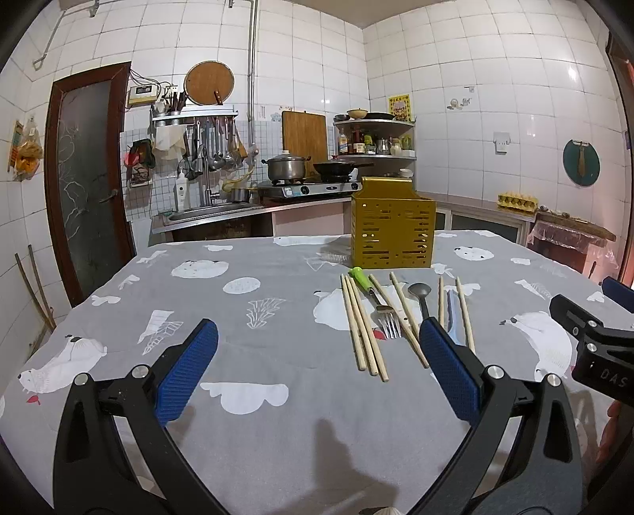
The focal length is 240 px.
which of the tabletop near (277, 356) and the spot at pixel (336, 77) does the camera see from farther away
spot at pixel (336, 77)
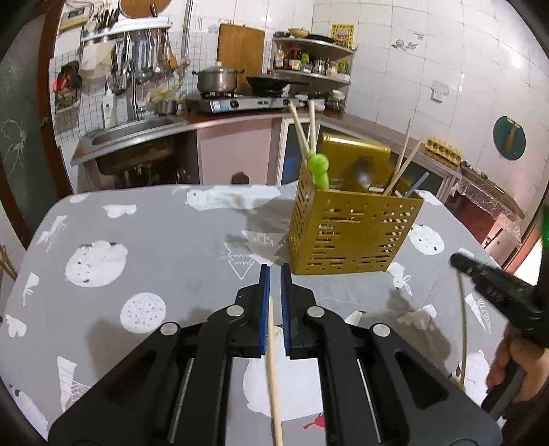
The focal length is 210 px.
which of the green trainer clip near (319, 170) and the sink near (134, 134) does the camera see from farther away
sink
